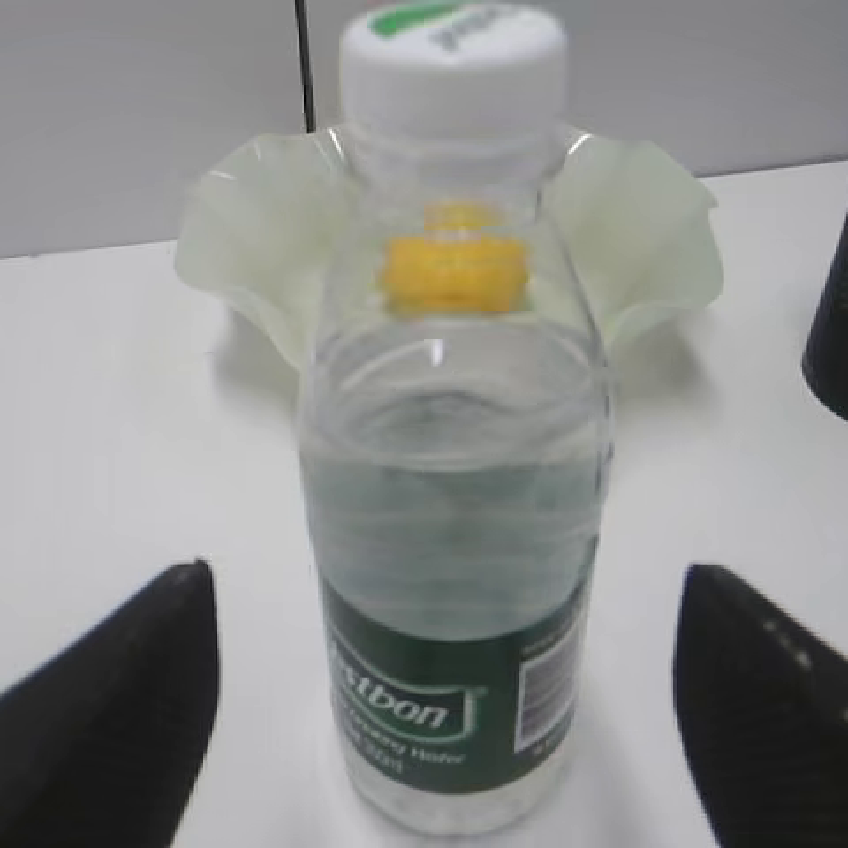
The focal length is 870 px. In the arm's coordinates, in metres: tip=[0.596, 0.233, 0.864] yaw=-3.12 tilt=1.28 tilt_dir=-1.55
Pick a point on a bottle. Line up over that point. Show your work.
Bottle: at (451, 530)
Spot straight below the gripper: below the image
Error right in the image ≈ 0.002 m
Error up in the image ≈ 0.026 m
Image right, in the arm's axes = (cos(yaw), sin(yaw)) = (cos(-3.12), sin(-3.12)) = (-1.000, -0.022)
Image up, in the arm's axes = (-sin(yaw), cos(yaw)) = (0.022, -1.000)
Move = error right · image right + error up · image up = 0.002 · (-1.000, -0.022) + 0.026 · (0.022, -1.000) = (-0.001, -0.026) m
Target = tip + move = (0.596, 0.233) + (-0.001, -0.026) = (0.595, 0.207) m
Distance to move = √((-0.001)² + (-0.026)²) = 0.026 m
Lined up already (within 0.02 m)? 0.026 ≥ 0.02, so no
